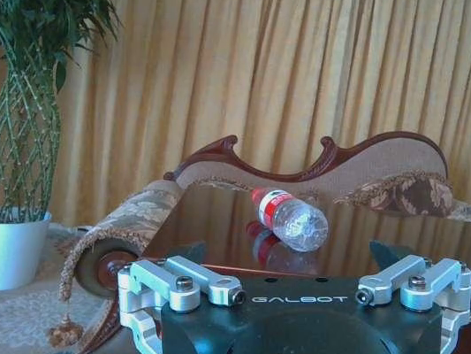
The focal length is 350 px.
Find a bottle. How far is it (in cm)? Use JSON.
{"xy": [290, 218], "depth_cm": 48.3}
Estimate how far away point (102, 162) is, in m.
2.37
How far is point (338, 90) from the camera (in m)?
2.52
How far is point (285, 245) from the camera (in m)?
0.50
